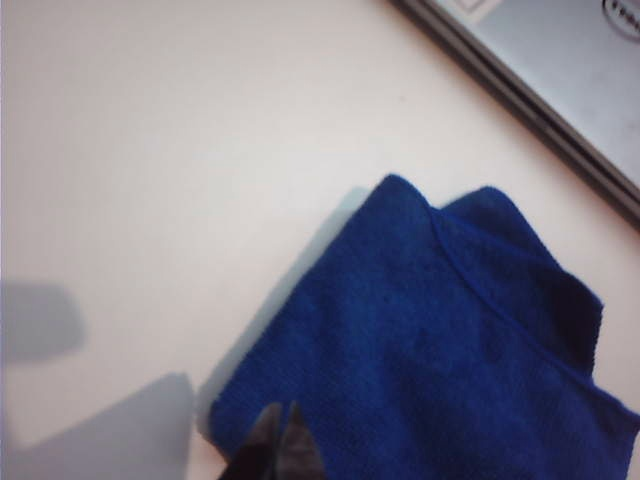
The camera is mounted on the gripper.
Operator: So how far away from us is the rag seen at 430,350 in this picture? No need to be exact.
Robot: about 18 cm
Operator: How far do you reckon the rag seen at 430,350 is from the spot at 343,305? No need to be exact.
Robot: about 4 cm
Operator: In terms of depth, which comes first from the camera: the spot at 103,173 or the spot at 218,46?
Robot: the spot at 103,173
